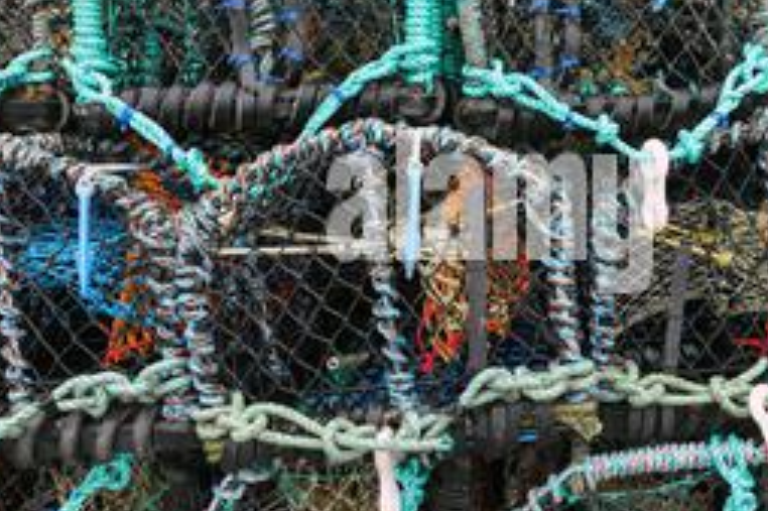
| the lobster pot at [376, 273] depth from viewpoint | 98.5 cm |
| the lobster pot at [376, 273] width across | 43.0 cm |
